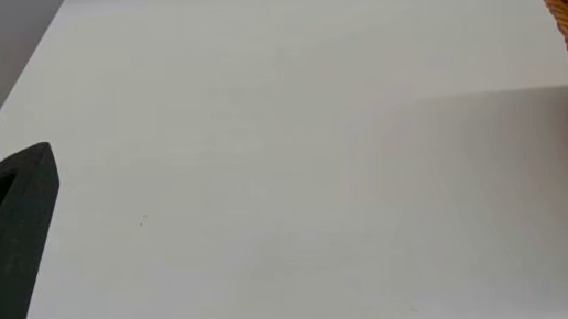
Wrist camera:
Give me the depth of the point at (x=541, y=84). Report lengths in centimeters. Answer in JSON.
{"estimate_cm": 53}
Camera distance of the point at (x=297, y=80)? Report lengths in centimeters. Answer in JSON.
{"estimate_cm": 55}
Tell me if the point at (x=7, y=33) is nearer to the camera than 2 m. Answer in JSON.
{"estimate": true}
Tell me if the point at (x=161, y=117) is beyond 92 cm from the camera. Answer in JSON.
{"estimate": false}
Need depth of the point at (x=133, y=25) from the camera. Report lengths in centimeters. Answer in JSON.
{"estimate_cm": 65}
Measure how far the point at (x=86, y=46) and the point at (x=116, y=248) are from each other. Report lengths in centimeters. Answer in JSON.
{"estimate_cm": 27}
